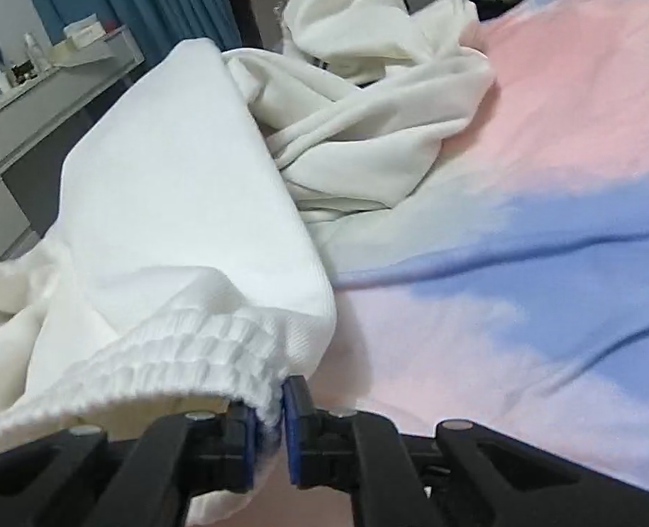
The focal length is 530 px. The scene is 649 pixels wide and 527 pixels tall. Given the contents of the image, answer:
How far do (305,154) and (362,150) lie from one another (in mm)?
41

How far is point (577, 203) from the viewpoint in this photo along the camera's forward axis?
11.33 inches

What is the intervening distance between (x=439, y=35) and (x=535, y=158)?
0.668 ft

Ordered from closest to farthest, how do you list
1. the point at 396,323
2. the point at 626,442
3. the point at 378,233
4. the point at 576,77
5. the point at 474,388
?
the point at 626,442, the point at 474,388, the point at 396,323, the point at 378,233, the point at 576,77

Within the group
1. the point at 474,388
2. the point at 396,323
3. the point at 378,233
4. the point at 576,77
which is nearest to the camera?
the point at 474,388

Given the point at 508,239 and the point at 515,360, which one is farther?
the point at 508,239

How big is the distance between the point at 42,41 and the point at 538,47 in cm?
209.6

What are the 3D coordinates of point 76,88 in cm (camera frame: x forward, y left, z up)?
(156.7, 81.4, 59.6)

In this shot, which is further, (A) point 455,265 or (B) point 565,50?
(B) point 565,50

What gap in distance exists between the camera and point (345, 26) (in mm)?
473

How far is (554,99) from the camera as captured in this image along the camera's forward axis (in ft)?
1.358

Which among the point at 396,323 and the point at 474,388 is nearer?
the point at 474,388

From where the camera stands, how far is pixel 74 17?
1872mm

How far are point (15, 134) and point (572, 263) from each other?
1531mm

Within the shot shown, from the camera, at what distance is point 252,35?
1124 millimetres

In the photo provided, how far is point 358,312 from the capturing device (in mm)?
278

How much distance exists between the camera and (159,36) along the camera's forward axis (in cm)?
188.5

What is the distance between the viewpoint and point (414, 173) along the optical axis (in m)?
0.370

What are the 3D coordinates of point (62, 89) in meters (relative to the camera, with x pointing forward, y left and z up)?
(1.504, 0.838, 0.577)

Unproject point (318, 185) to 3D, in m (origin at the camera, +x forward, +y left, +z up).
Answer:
(0.366, 0.004, 0.054)

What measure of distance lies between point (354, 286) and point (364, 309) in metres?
0.018

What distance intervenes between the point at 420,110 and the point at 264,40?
2.978 feet

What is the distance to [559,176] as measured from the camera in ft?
1.044
